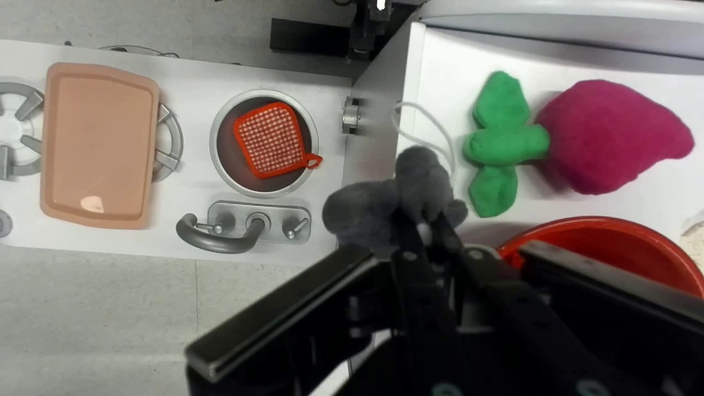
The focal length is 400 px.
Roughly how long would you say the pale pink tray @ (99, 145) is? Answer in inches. 8.9 in.
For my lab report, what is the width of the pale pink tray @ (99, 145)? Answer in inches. 6.2 in.
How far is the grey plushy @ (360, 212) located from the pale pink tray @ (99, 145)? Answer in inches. 21.8 in.
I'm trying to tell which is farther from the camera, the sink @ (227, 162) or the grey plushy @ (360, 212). The sink.
